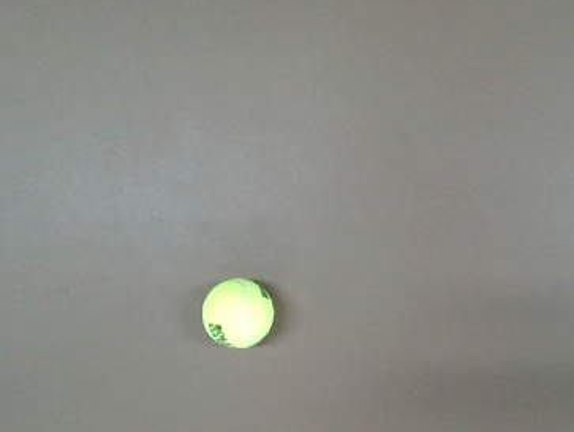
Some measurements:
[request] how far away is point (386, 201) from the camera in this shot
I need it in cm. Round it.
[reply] The camera is 62 cm from point (386, 201).
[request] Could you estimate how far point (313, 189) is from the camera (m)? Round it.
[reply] Approximately 0.63 m.
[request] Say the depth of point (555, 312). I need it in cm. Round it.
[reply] 60 cm.
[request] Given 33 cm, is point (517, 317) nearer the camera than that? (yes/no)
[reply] no
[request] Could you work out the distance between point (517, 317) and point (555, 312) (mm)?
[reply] ~40 mm
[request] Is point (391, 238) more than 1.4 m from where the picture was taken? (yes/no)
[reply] no
